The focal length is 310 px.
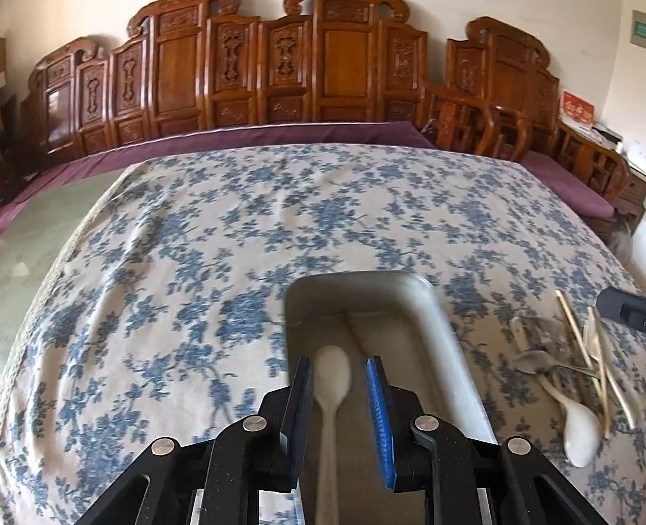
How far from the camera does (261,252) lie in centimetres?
35.2

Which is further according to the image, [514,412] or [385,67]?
[385,67]

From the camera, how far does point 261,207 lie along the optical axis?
427 mm

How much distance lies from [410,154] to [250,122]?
2.644 feet

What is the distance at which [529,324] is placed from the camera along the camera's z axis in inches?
10.95

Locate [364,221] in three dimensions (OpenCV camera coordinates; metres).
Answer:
(0.055, -0.055, 0.406)

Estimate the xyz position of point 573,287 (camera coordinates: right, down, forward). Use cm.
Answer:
(35.6, 2.7, 32.6)

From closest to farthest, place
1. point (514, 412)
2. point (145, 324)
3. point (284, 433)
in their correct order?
point (284, 433), point (514, 412), point (145, 324)

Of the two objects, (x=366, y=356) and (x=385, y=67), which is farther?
(x=385, y=67)

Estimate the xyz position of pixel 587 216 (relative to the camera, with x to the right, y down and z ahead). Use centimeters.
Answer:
(99.0, -20.5, 82.1)

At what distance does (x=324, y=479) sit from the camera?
6.65 inches

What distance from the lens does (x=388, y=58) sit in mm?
1063

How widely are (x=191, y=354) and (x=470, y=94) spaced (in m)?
1.469

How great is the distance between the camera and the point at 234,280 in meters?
0.317

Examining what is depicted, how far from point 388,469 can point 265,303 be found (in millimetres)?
242

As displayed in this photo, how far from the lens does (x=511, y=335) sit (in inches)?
10.55

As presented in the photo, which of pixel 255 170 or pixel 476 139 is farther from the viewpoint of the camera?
pixel 476 139

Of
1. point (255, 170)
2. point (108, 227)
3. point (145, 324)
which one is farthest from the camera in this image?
point (255, 170)

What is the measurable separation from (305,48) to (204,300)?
1.175 meters

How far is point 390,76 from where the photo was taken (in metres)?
1.101

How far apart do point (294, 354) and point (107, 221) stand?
0.402 meters

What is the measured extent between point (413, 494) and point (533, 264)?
1.137 ft

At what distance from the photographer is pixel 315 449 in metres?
0.186
